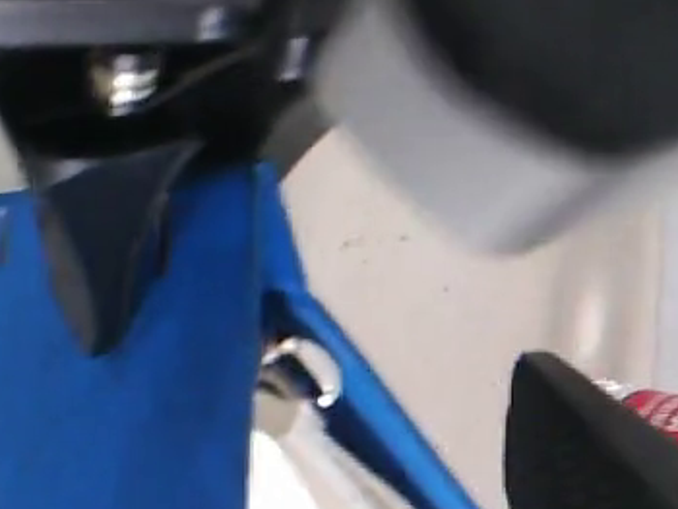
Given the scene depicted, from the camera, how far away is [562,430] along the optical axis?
0.334ft

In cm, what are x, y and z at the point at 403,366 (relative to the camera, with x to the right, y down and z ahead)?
(2.7, 4.7, 41.3)

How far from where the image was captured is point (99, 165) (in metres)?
0.144

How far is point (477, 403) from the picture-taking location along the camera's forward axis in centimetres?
43.8

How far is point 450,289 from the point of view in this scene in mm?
430

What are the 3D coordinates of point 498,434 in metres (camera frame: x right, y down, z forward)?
(0.017, 0.020, 0.111)

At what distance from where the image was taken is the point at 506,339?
0.450 metres

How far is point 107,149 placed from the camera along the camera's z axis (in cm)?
14.3

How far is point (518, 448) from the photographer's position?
0.108 meters

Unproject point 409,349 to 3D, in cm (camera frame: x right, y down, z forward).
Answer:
(2.9, 4.0, 41.5)

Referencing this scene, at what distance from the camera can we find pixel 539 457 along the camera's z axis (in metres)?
0.102

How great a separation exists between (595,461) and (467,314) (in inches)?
13.45

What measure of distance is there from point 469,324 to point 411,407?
0.049 meters

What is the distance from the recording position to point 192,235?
0.170 metres
